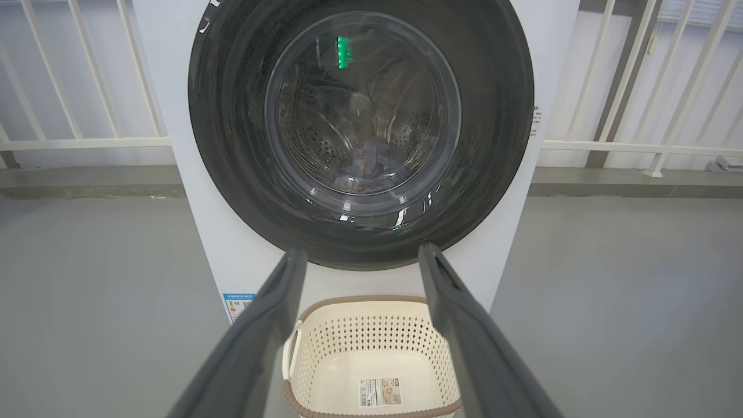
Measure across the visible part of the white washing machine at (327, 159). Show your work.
Real size ~ 55.7 cm
Edge pixels: (176, 159), (536, 159)
Size in pixels = 536 - 176 = 360 px
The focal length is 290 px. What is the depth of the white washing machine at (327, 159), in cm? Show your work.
Distance from the camera = focal length * real size / size in pixels = 290 * 55.7 / 360 = 44.9 cm
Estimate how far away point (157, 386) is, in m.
0.518
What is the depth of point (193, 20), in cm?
33.4
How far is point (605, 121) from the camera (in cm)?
125.4
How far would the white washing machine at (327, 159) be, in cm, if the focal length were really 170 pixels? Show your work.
Distance from the camera = focal length * real size / size in pixels = 170 * 55.7 / 360 = 26.3 cm
